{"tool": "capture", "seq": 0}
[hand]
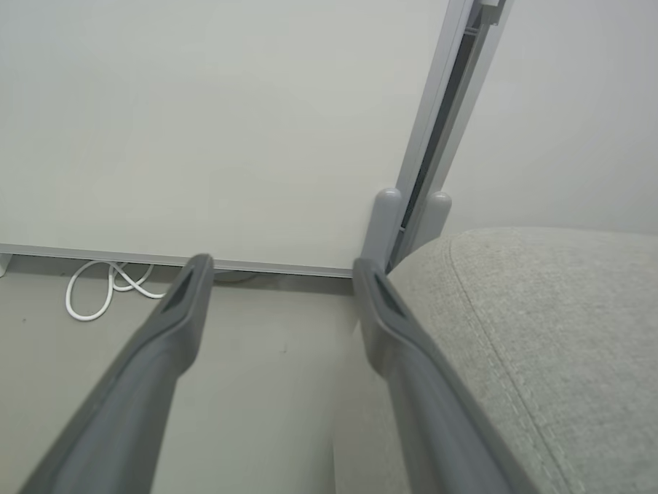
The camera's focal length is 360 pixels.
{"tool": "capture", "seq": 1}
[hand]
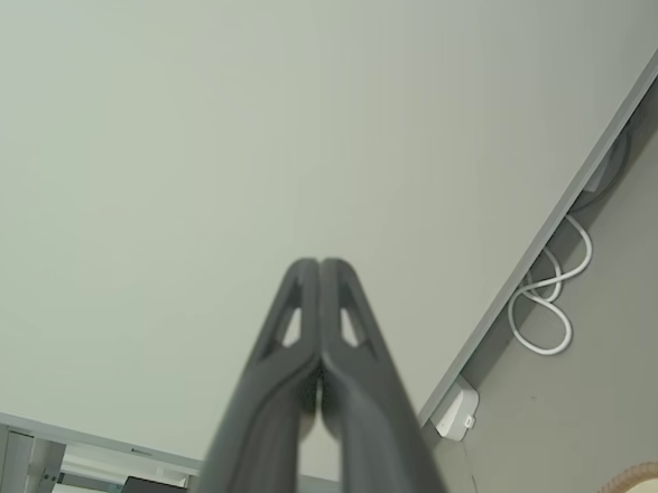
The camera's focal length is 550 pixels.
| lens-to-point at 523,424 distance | 31.2 inches |
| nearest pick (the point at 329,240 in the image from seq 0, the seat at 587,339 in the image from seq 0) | The seat at 587,339 in the image from seq 0 |
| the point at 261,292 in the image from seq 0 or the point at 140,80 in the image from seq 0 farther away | The point at 261,292 in the image from seq 0 |
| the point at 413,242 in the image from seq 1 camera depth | 29.9 inches |
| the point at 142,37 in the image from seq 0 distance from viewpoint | 15.7 inches |
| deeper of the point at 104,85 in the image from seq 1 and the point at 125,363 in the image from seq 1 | The point at 125,363 in the image from seq 1 |
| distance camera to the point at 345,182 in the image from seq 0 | 21.4 inches |
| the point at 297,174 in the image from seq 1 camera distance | 27.6 inches |
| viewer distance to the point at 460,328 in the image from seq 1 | 33.2 inches |
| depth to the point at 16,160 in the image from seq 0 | 18.1 inches |
